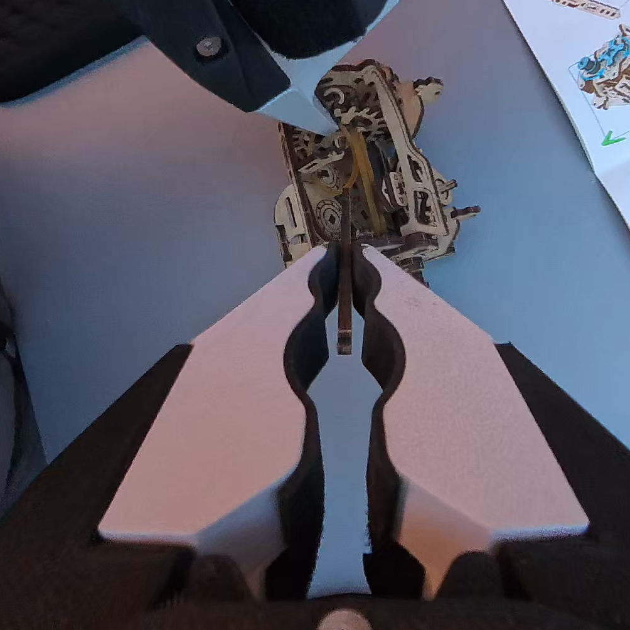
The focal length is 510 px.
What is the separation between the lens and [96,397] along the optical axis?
12.25 inches

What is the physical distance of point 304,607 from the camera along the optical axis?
0.182 feet

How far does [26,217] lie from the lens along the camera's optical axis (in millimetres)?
329

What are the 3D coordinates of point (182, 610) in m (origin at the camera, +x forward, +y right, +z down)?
(0.056, -0.014, 0.030)

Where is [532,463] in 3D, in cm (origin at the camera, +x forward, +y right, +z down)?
(7.2, 3.1, 2.1)

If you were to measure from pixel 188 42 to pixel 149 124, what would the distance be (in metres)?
0.22

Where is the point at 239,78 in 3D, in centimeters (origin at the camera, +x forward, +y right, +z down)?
(12.3, -1.8, -5.9)

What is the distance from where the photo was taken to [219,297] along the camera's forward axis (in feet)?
0.94

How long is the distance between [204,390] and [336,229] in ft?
0.45

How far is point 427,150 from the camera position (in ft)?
0.83

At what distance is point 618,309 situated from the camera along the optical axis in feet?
0.74

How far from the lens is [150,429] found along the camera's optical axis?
0.267 feet

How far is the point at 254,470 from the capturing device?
74 millimetres

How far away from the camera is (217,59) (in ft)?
0.37
